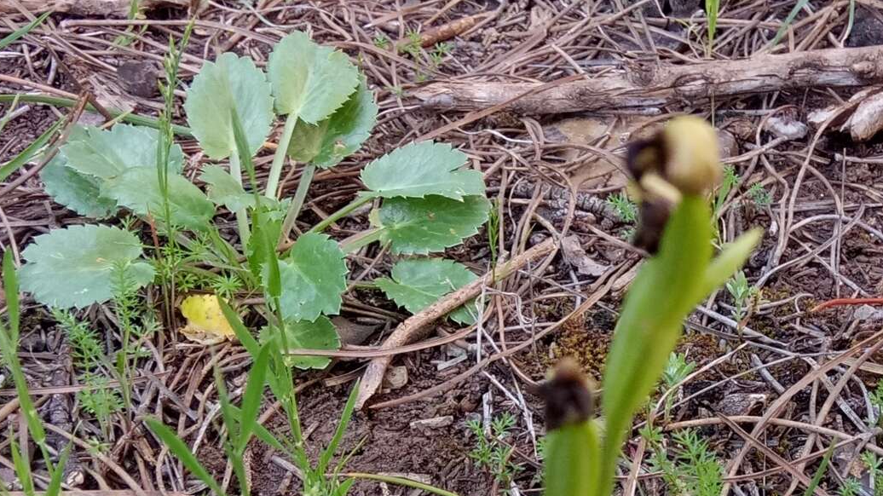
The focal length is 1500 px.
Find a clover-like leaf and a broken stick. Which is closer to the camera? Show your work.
Clover-like leaf: pixel (83, 265), depth: about 40.4 cm
Broken stick: pixel (672, 80), depth: about 47.8 cm
Compare the depths: 40.4 < 47.8
Closer: clover-like leaf
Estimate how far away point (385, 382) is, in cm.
41.1
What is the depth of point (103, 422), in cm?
38.6
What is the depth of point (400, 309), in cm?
43.0
